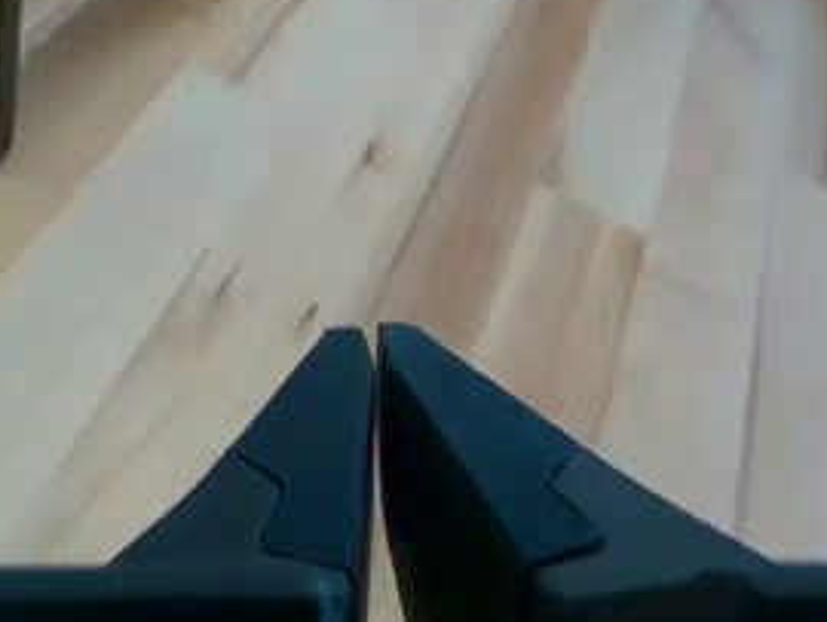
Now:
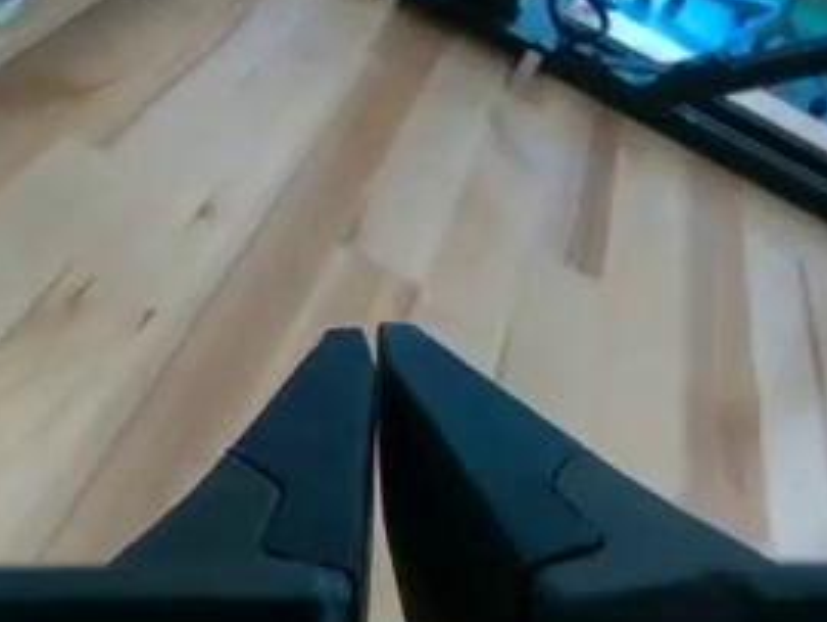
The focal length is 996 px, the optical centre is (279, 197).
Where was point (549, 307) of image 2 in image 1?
[807, 248]
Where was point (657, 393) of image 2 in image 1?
out of view
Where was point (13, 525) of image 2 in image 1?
out of view
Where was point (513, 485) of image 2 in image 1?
on the gripper
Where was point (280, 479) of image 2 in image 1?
on the gripper
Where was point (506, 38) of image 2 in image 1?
out of view
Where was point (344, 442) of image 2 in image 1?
on the gripper
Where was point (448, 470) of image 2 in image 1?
on the gripper
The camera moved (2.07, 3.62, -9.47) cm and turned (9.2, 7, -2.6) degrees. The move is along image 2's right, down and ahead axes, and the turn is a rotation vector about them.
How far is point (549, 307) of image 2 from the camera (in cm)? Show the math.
Same point in image 1: (807, 248)
Lens distortion: small
Without the rotation = (807, 248) rotated by (-9.2, -7, 2.6) degrees = (663, 425)
Parallax in y = 425 - 307 = 118 px
Pixels from centre = 425 - 197 = 228 px
Depth = (focal length * move down - pixels from centre * move ahead) / parallax = (996 * 3.62 - 228 * (-9.47)) / 118 = (3605.52 - (-2159.16)) / 118 = 5764.68 / 118 = 48.9 cm
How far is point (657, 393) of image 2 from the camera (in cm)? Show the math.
Same point in image 1: out of view, so can't triangulate
Depth by eye ≈ 46.9 cm
